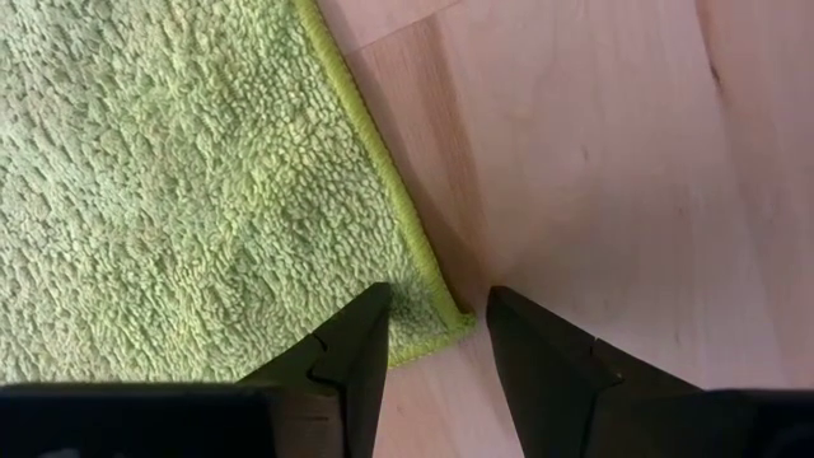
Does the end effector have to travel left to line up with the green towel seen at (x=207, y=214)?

yes

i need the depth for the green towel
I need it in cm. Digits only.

10.4

